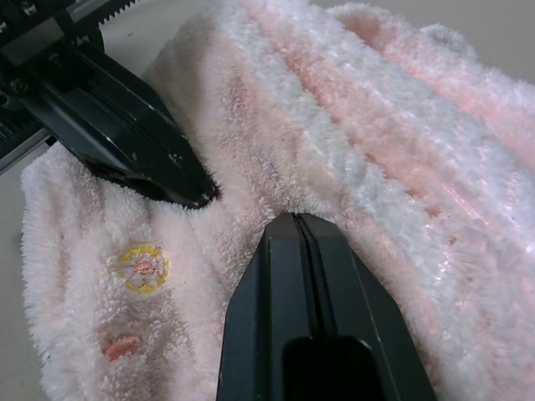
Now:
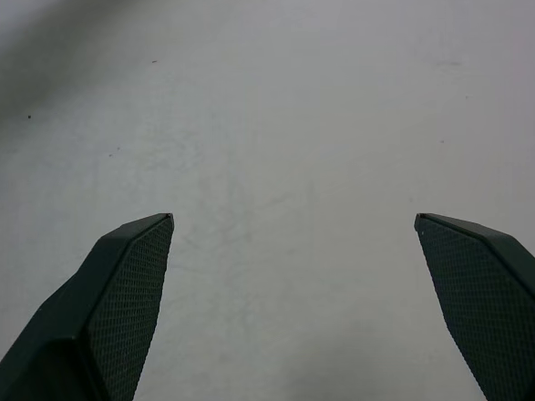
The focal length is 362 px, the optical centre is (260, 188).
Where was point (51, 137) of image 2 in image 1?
hidden
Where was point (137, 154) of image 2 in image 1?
hidden
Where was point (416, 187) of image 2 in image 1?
[508, 48]
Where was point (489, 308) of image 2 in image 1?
on the gripper
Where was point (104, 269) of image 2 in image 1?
on the gripper
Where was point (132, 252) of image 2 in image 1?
on the gripper
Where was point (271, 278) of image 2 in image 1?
hidden
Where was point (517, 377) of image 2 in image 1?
on the gripper
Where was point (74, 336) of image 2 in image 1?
on the gripper
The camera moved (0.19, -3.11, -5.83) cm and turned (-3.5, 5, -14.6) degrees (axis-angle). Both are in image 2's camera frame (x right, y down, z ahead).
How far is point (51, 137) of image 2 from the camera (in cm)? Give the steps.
Same point in image 1: hidden, so can't triangulate
Depth by eye ≈ 19.9 cm
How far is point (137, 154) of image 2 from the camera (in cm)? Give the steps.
Same point in image 1: hidden, so can't triangulate
Depth by eye ≈ 19.2 cm
